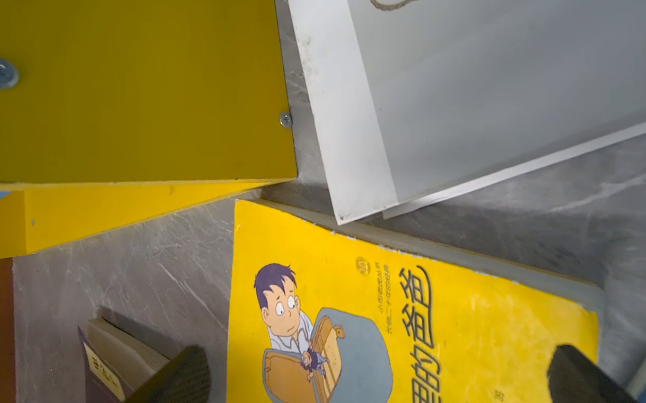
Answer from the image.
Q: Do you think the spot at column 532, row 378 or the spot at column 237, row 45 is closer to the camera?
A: The spot at column 532, row 378.
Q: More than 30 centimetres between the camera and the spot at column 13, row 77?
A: No.
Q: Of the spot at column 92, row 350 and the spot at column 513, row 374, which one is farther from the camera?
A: The spot at column 92, row 350.
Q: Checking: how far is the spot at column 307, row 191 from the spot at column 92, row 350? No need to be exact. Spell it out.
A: Thirty-one centimetres.
